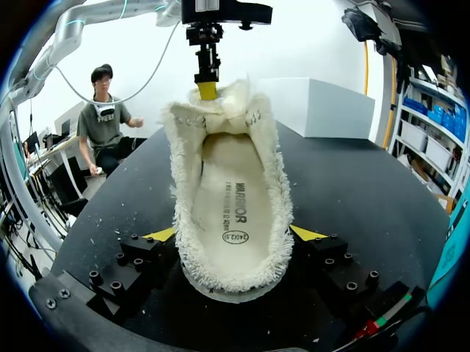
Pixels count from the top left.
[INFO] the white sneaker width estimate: 7.2 cm.
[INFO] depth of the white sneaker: 12.5 cm.
